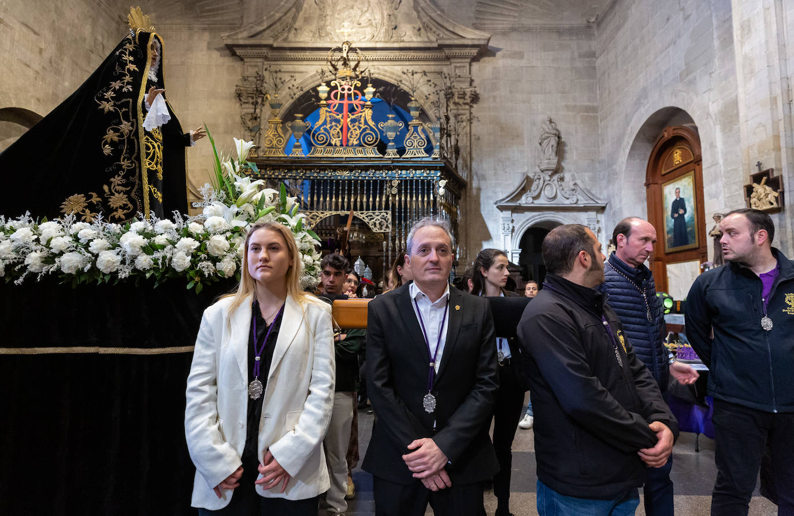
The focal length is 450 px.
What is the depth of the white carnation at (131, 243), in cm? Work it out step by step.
Endpoints: (120, 237), (142, 251)
Physical span ≈ 11.7 cm
Span in the image = √((142 − 120)² + (251 − 237)²) = 26 px
Distance from the camera = focal length × physical span ÷ span in the image = 450 × 11.7 ÷ 26 = 202.5 cm
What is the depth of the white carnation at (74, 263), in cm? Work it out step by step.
Endpoints: (59, 262), (88, 262)
Physical span ≈ 13.2 cm
Span in the image = 88 − 59 = 29 px
Distance from the camera = focal length × physical span ÷ span in the image = 450 × 13.2 ÷ 29 = 204.8 cm
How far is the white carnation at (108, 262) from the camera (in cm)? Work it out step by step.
Endpoints: (96, 261), (120, 261)
Physical span ≈ 11.3 cm
Span in the image = 120 − 96 = 24 px
Distance from the camera = focal length × physical span ÷ span in the image = 450 × 11.3 ÷ 24 = 211.9 cm
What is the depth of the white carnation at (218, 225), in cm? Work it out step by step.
Endpoints: (204, 224), (228, 224)
Physical span ≈ 12.0 cm
Span in the image = 228 − 204 = 24 px
Distance from the camera = focal length × physical span ÷ span in the image = 450 × 12.0 ÷ 24 = 225.0 cm
